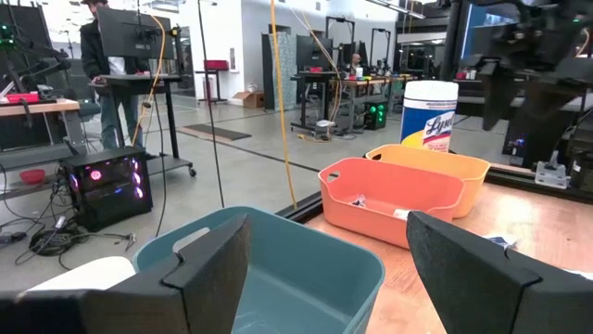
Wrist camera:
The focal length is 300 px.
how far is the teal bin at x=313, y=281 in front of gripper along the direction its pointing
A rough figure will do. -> ~16 cm.
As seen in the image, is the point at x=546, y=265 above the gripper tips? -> No.
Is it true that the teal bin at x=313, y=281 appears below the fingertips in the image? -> Yes.
